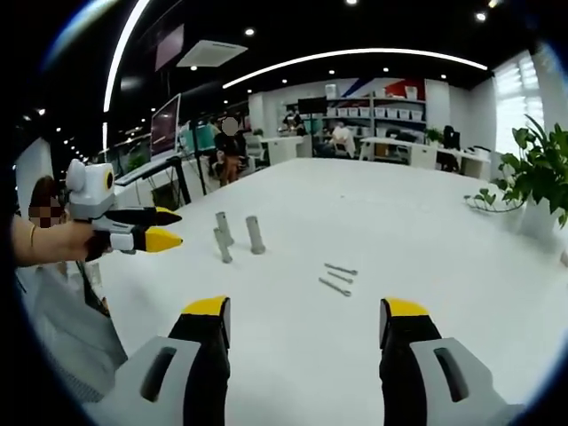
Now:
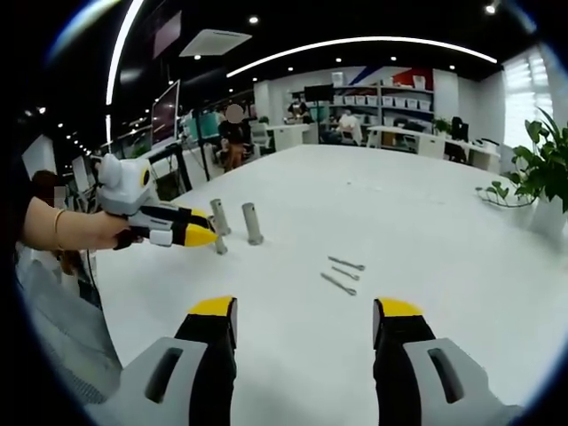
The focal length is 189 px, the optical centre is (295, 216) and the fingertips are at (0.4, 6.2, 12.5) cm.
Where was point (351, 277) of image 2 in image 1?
[346, 280]
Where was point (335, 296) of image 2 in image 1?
[331, 299]
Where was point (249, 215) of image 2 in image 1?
[252, 227]
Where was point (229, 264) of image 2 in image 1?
[233, 271]
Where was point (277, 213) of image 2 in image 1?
[276, 225]
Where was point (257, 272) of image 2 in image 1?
[260, 278]
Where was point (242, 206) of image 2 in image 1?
[246, 219]
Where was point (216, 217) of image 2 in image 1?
[221, 229]
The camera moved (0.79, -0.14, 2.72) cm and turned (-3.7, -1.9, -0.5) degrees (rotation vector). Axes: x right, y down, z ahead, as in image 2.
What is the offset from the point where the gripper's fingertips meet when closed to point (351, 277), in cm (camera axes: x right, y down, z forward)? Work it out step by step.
Match in image 1: (346, 280)
Lens distortion: small
Corrected for the turn = (346, 280) rotated by (3.7, 1.9, 0.5) degrees = (351, 268)
Shift in y = 268 - 277 = -9 px, too small to triangulate
Depth ≈ 21.7 cm
Right of the camera ≈ 6.9 cm
Down from the camera ≈ 7.4 cm
Offset = (right, down, depth) - fingertips = (6.9, 7.4, 21.7) - (0.4, 6.2, 12.5) = (6.5, 1.2, 9.2) cm
Between the fingers? no
